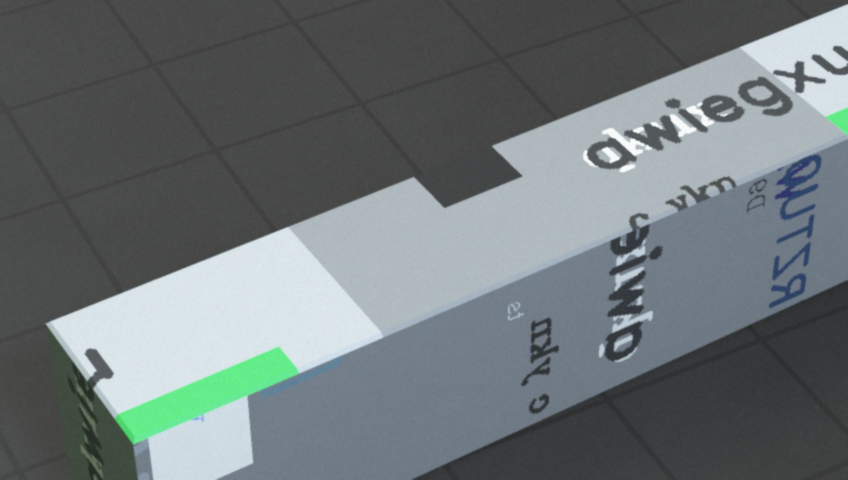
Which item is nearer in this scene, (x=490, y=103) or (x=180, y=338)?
(x=180, y=338)

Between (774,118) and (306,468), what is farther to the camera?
(774,118)

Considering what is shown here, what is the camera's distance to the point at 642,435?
0.481 metres

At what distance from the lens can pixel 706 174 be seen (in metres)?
0.476

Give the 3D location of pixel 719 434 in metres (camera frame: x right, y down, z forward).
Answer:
(0.062, 0.041, 0.481)

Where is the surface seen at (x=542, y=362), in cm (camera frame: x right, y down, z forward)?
(2.4, 2.5, 47.2)

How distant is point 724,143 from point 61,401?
147 millimetres

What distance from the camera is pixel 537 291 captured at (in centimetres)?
45.8

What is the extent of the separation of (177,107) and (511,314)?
143 millimetres

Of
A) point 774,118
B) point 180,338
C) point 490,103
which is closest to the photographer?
point 180,338

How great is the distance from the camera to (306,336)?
0.440m

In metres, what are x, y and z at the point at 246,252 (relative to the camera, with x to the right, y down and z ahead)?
(-0.035, 0.002, 0.459)

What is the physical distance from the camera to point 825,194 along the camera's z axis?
49.2 cm

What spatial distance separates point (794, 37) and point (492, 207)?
90mm

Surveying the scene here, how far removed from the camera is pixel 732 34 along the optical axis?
0.588m

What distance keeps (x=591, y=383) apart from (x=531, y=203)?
0.043 m

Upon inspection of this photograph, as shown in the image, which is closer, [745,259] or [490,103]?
[745,259]

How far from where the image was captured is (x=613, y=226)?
0.463m

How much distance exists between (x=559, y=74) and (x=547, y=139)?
0.307 ft

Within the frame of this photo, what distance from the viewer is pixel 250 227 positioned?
0.533 meters

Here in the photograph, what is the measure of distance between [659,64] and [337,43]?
0.269ft

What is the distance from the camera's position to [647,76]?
1.886 feet

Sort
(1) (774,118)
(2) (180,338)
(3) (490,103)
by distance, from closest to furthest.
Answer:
(2) (180,338)
(1) (774,118)
(3) (490,103)
